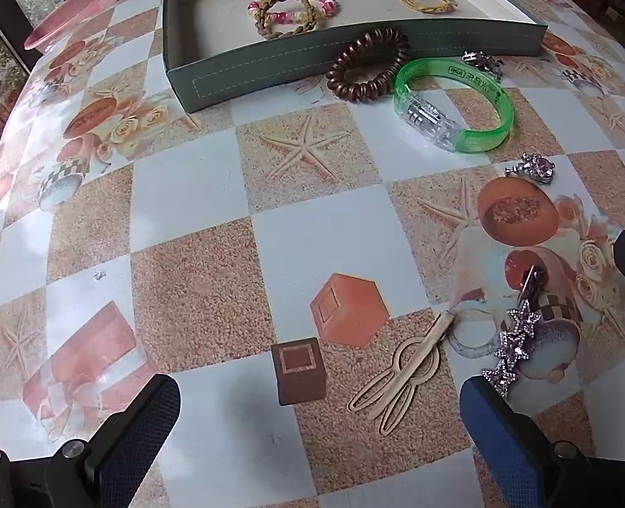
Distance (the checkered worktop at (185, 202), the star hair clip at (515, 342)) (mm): 171
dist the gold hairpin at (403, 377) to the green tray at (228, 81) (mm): 185
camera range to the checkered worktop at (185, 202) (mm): 166
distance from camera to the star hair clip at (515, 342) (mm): 120
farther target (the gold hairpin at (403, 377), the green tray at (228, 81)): green tray
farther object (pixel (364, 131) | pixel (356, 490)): pixel (364, 131)
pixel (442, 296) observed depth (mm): 138
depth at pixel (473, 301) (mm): 136
